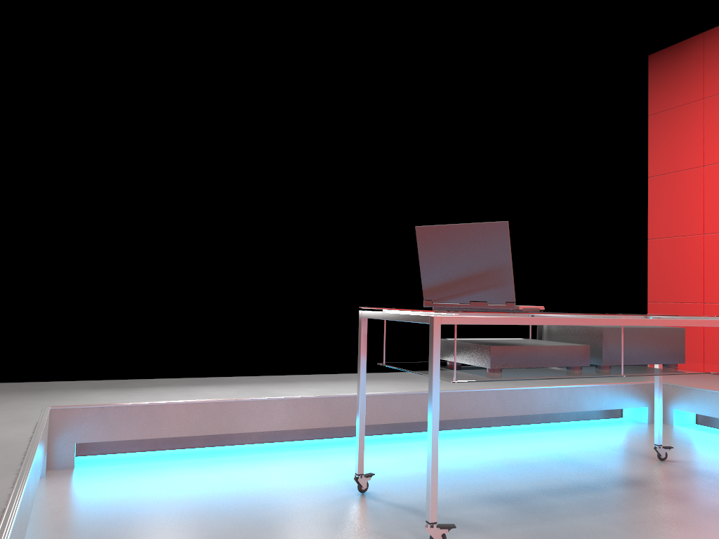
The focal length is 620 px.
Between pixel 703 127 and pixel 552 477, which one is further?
pixel 703 127

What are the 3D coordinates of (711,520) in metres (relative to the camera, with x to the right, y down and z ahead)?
(1.19, 0.85, 2.11)

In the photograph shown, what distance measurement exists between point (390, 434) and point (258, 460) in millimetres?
848

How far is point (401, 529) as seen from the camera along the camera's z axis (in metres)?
1.95

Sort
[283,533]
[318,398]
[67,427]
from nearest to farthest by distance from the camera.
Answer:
1. [283,533]
2. [67,427]
3. [318,398]

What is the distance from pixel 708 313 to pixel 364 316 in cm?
330

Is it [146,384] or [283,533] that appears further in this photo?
[146,384]

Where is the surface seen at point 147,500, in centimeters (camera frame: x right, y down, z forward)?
(-74, 80, 216)

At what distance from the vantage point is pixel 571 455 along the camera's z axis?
297 cm

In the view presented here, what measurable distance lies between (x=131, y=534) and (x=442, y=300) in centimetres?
122

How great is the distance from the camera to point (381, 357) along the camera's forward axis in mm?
3993

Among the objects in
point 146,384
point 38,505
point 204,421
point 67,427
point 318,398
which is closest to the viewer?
point 38,505

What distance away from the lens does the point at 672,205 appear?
478 centimetres

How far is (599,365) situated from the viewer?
90.6 inches

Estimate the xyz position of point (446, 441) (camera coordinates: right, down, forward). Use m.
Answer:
(0.44, 0.88, 3.19)

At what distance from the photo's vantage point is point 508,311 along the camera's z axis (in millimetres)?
2078

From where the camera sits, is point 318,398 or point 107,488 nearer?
point 107,488

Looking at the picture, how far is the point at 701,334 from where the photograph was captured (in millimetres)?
4500

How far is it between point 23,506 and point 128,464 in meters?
1.18

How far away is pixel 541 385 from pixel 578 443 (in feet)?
1.37

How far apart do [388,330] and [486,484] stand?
166 cm

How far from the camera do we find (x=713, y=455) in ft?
9.99

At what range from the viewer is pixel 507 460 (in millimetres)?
2837
